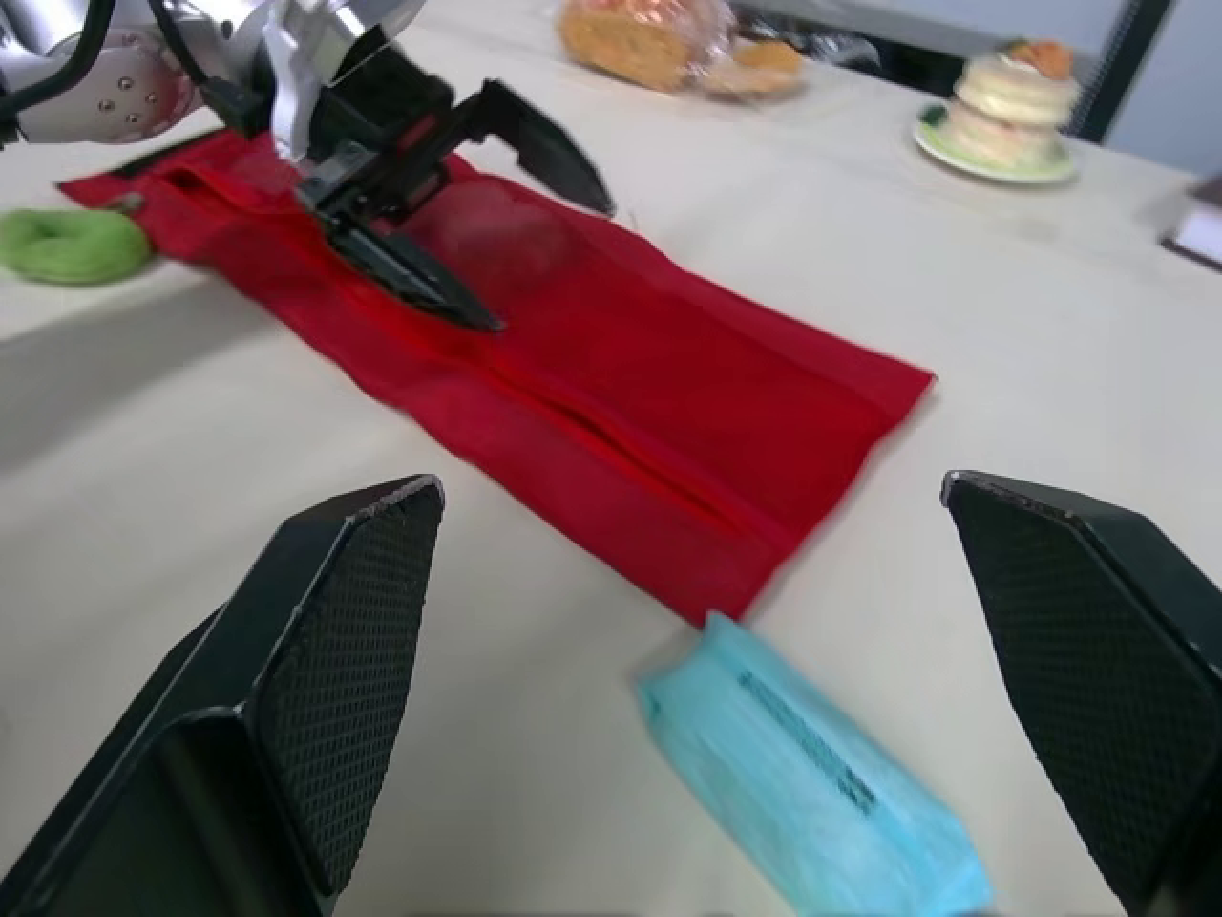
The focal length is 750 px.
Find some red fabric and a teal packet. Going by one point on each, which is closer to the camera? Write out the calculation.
Red fabric: at (684, 428), depth ≈ 31.3 cm
Teal packet: at (850, 839), depth ≈ 18.4 cm
Depths: 18.4 < 31.3
Closer: teal packet
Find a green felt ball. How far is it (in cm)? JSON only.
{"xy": [48, 247], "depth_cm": 36.6}
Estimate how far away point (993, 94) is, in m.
0.501
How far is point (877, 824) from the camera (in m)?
0.186
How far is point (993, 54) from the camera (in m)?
0.511
